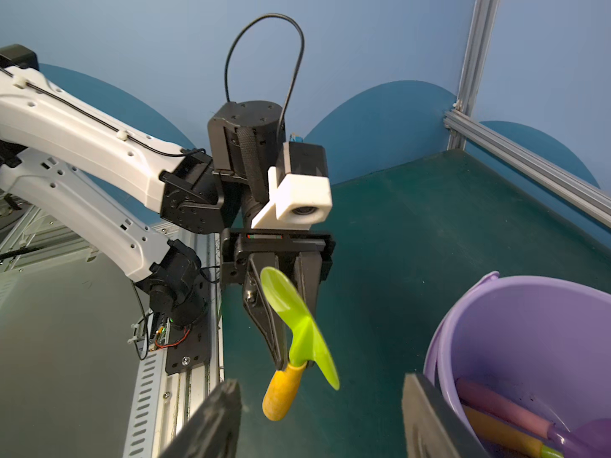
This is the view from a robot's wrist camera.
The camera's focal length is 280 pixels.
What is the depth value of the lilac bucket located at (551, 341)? Around 12.2 inches.
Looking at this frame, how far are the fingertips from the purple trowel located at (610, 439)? Around 13.9 inches.
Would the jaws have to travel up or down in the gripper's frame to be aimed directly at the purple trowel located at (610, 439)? Down.
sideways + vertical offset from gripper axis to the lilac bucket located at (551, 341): Right by 10.3 inches, down by 5.7 inches.
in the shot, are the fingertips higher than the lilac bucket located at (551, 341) No.
